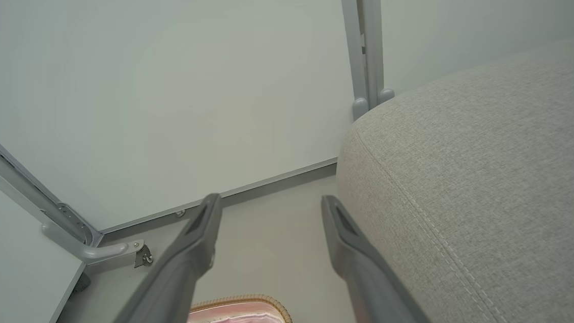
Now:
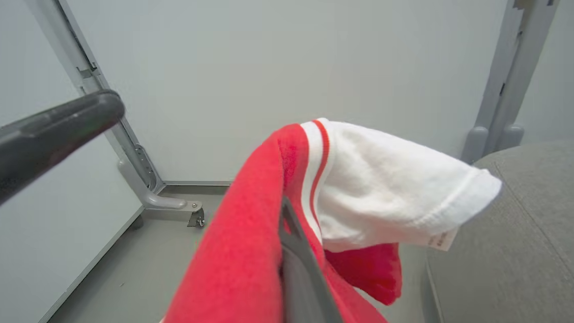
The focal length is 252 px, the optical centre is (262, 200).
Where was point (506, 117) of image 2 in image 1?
[376, 84]
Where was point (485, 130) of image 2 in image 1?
[364, 100]
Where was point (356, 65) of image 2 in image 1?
[238, 75]
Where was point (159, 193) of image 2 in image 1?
[98, 244]
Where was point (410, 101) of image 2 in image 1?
[294, 94]
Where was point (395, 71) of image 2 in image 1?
[272, 72]
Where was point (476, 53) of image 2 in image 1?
[330, 40]
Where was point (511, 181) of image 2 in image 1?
[365, 139]
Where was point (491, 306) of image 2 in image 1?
[373, 243]
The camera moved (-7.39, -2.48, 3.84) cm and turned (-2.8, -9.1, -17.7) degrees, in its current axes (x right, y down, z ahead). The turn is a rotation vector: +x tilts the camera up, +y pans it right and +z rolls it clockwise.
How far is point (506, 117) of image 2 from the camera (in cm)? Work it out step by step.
Match in image 1: (376, 84)
Lens distortion: too large to triangulate
Estimated depth ≈ 52.8 cm
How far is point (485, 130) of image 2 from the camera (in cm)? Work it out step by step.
Match in image 1: (364, 100)
Lens distortion: too large to triangulate
Estimated depth ≈ 54.7 cm
